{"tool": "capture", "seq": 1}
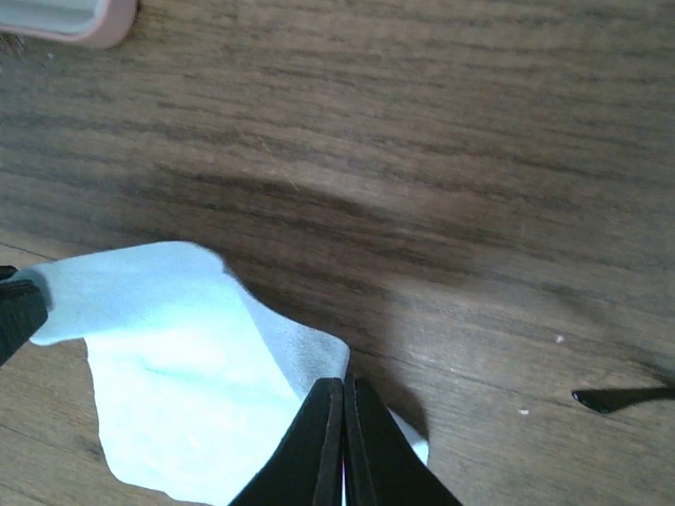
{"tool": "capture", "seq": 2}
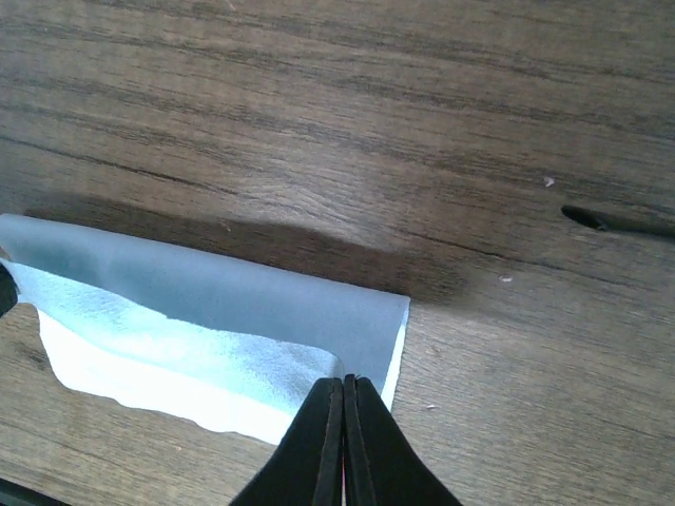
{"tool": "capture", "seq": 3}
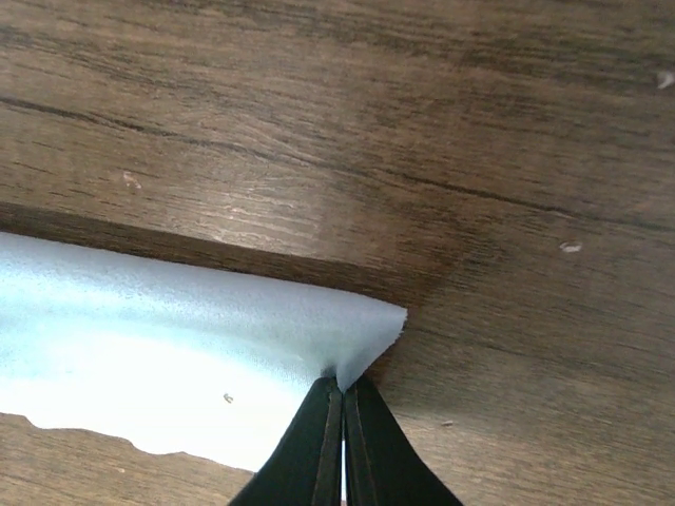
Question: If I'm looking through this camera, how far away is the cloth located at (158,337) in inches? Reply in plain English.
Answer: The z-distance from the camera to the cloth located at (158,337) is 3.8 inches.

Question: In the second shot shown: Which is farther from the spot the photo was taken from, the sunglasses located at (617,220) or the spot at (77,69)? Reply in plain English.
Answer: When the sunglasses located at (617,220) and the spot at (77,69) are compared by camera distance, the farther is the spot at (77,69).

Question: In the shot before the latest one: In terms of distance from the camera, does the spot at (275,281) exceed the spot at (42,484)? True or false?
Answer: false

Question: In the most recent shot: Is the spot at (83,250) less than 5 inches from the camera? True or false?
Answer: true

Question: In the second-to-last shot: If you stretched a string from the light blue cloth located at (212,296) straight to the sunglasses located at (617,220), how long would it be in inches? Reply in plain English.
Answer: As the crow flies, the light blue cloth located at (212,296) to the sunglasses located at (617,220) is 4.3 inches.

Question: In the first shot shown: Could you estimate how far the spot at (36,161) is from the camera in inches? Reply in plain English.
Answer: As far as I can tell, the spot at (36,161) is 6.0 inches from the camera.

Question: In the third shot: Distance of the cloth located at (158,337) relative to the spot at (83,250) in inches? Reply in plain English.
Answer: The straight-line distance between the spot at (83,250) and the cloth located at (158,337) is 1.0 inches.

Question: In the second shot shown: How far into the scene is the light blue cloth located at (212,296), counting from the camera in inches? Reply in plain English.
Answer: The distance from the camera to the light blue cloth located at (212,296) is 4.8 inches.

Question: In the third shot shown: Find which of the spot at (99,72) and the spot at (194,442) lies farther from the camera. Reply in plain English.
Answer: Of the spot at (99,72) and the spot at (194,442), the one farther from the camera is the spot at (194,442).

